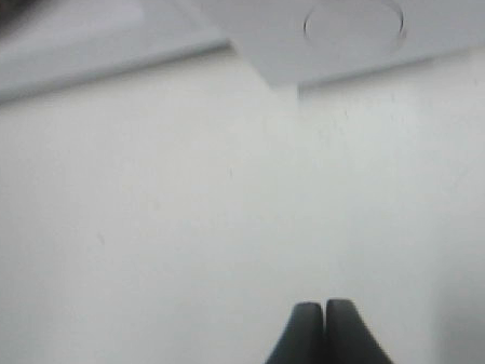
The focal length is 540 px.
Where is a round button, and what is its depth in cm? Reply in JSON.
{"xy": [353, 25], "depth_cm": 19.4}
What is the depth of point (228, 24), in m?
0.190
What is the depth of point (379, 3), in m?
0.184
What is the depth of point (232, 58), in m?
0.273
